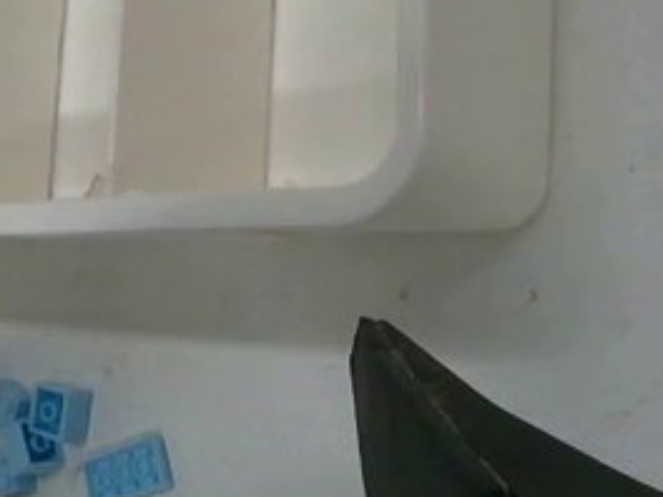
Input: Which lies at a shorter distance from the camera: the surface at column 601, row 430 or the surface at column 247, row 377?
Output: The surface at column 601, row 430
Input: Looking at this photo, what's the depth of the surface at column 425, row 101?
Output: 15.2 centimetres
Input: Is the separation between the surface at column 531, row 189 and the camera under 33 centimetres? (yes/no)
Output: Yes
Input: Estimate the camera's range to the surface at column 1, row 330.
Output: 33.3 centimetres
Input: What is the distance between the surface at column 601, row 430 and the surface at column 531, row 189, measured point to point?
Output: 5.5 centimetres
